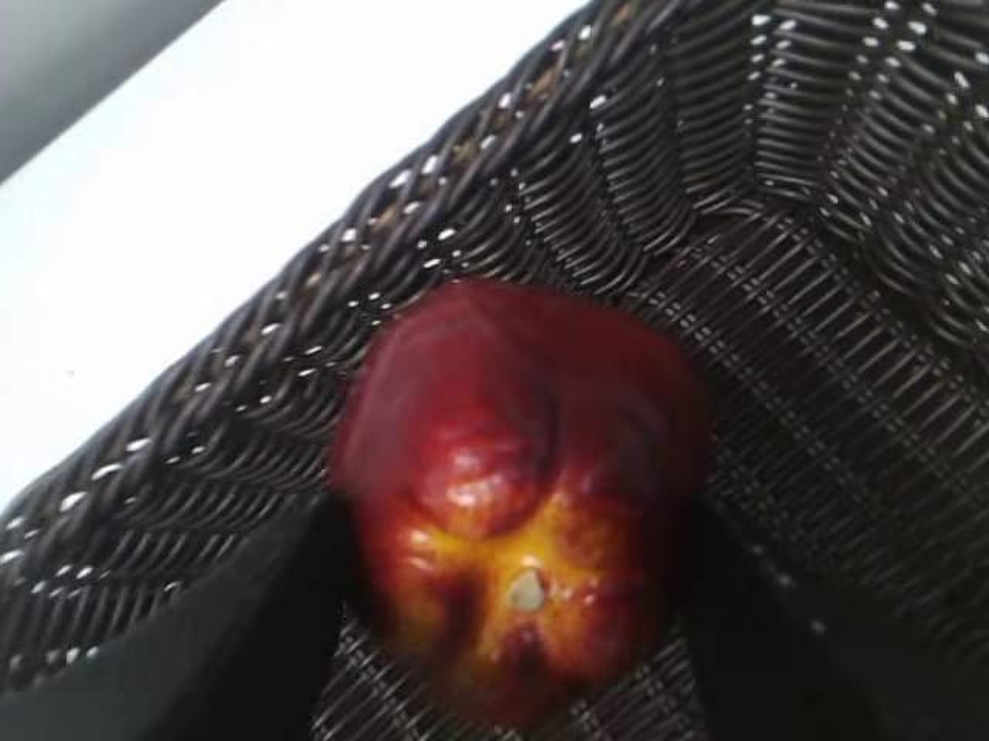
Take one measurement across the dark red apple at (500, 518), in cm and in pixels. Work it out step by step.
Physical size: about 6.6 cm
Edges: (448, 693), (568, 297)
Apparent size = sqrt((568 - 448)^2 + (693 - 297)^2) = 414 px
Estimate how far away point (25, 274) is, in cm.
28.2
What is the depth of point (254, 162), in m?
0.267
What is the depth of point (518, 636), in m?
0.111
